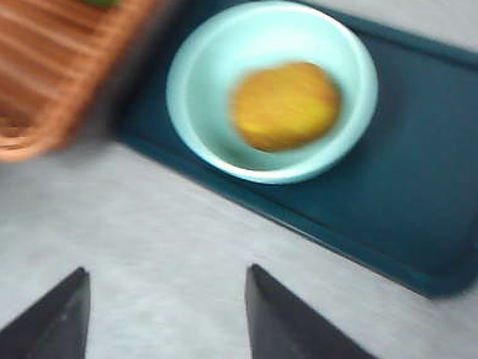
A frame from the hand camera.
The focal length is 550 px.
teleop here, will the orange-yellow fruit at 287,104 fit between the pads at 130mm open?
yes
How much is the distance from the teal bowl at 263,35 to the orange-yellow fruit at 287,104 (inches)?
Approximately 2.4in.
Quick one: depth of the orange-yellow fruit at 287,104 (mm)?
I'd estimate 345mm.
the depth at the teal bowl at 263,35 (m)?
Maybe 0.380m.
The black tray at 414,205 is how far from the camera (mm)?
I'd say 347mm.
